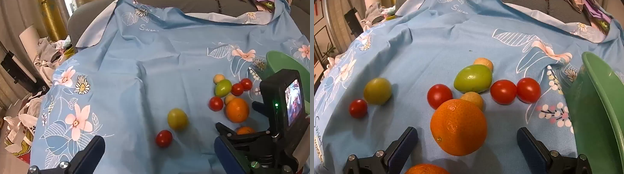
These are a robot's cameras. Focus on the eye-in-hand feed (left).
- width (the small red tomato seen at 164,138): 0.026m
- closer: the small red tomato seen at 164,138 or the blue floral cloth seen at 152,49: the small red tomato
